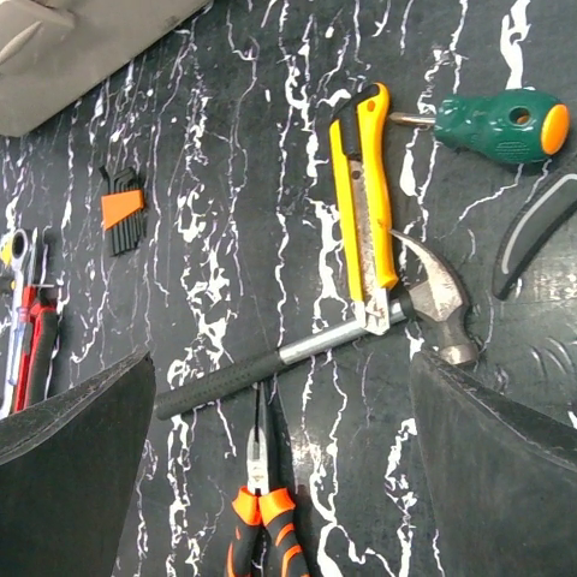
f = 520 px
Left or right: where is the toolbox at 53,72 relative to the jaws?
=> Left
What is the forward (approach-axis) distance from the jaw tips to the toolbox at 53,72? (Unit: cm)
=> 35.5 cm
